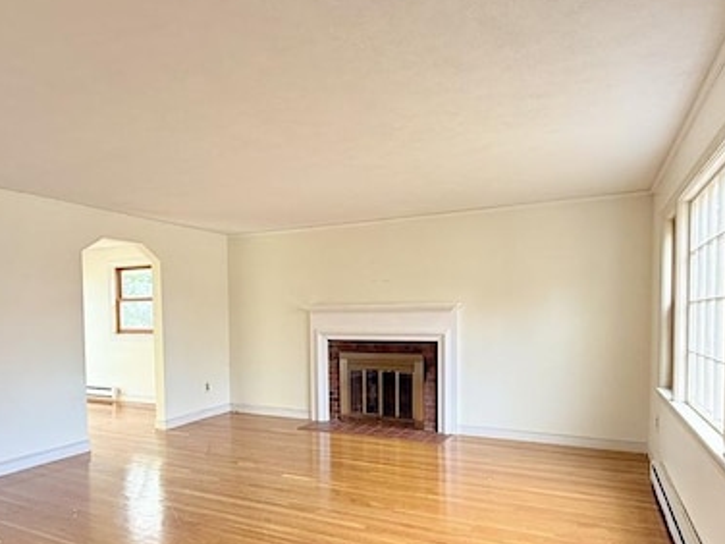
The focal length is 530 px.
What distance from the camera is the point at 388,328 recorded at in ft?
19.3

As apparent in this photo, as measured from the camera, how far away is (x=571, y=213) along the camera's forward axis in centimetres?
524

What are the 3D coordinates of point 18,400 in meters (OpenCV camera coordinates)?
(-2.94, 1.10, 4.34)

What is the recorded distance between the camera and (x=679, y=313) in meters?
3.79

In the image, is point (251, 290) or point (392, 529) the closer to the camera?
point (392, 529)

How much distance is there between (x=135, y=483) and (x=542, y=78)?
12.7ft

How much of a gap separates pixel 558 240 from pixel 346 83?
338 cm

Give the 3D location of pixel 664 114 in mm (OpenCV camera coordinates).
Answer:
(1623, -821, 3093)

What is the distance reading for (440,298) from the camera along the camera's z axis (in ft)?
18.9

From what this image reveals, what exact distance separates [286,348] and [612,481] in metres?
3.94

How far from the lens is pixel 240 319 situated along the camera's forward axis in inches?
274

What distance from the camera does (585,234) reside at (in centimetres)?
516

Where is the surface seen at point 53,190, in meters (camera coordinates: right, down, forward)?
(-2.55, -0.65, 4.42)

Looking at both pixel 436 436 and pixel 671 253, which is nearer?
pixel 671 253

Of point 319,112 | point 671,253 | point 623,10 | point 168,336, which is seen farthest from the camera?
point 168,336

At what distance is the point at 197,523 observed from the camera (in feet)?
10.3

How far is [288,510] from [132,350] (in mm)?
5020

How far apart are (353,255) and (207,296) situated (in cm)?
195

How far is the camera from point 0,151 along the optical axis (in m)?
3.40

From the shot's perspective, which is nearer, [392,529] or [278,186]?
[392,529]

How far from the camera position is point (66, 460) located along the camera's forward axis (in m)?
4.59

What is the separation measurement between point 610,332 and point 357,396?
2.77 metres

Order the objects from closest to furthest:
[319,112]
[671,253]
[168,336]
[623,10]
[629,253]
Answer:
[623,10]
[319,112]
[671,253]
[629,253]
[168,336]
